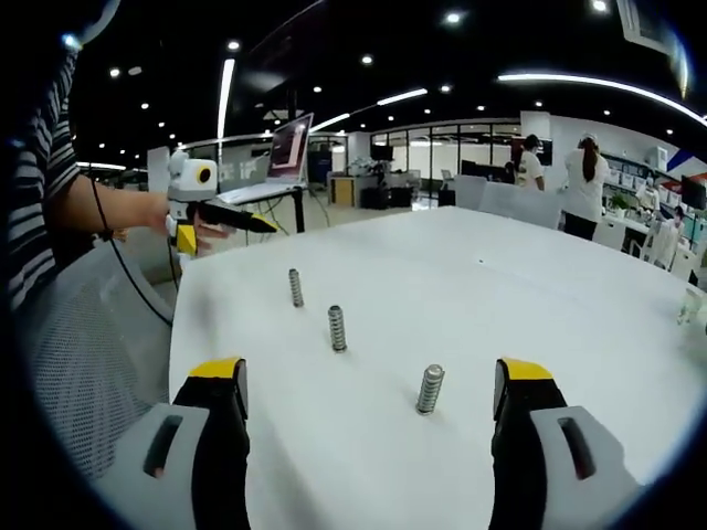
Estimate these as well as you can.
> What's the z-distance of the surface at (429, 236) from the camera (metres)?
0.669m from the camera.
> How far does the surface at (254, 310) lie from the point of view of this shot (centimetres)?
Close to 33.0cm.
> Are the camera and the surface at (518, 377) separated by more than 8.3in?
No
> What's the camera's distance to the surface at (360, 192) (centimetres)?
Roughly 536.8cm from the viewpoint.
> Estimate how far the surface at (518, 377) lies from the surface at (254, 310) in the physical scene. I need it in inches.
Estimated: 13.6in.
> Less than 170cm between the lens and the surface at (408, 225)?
Yes
